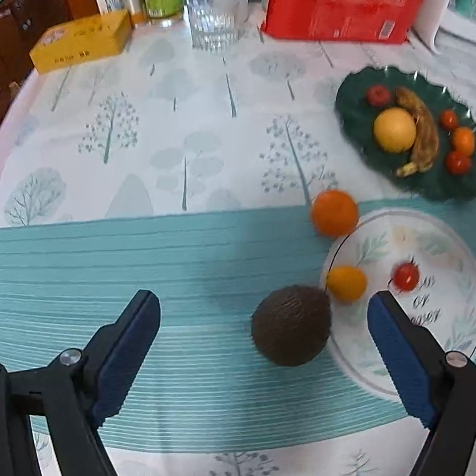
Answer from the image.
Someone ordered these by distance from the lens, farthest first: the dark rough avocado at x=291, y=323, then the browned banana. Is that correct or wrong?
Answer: wrong
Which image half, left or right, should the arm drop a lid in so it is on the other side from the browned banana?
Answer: left
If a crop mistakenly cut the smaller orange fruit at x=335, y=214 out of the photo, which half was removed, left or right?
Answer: right
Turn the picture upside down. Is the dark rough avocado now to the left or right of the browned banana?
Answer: right
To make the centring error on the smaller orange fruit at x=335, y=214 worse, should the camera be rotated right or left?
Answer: left
